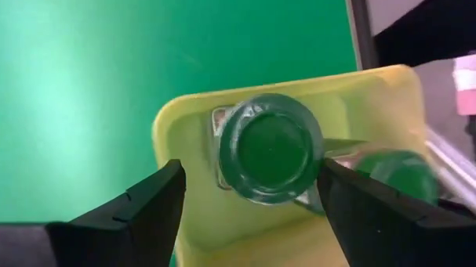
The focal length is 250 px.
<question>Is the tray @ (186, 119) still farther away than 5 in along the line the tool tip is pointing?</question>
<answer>no</answer>
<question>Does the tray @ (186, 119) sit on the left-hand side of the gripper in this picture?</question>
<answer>yes</answer>
